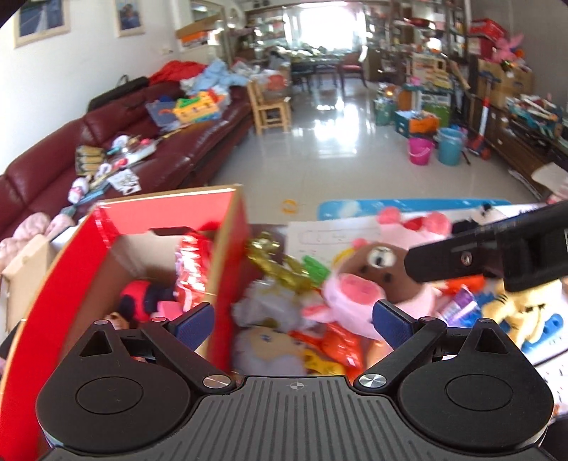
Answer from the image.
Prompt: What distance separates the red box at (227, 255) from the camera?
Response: 0.262 m

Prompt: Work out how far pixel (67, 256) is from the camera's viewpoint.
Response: 0.275 m

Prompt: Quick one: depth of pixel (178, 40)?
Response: 2.234 m

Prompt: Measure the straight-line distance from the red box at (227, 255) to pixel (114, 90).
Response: 2.169 m

